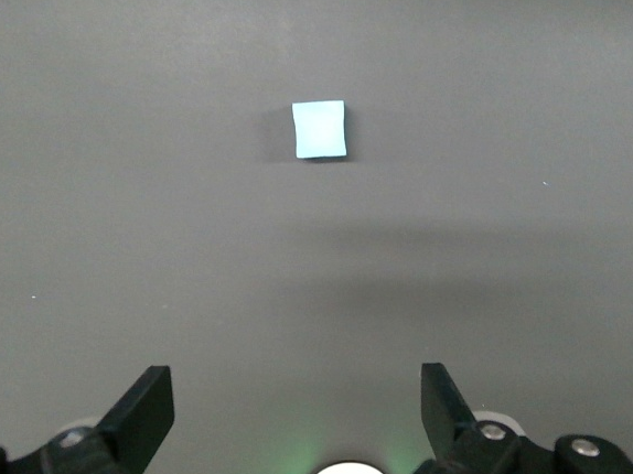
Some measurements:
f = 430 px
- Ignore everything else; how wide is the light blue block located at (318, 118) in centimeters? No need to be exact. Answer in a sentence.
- From the image, the width of the light blue block located at (318, 118) is estimated at 5cm.
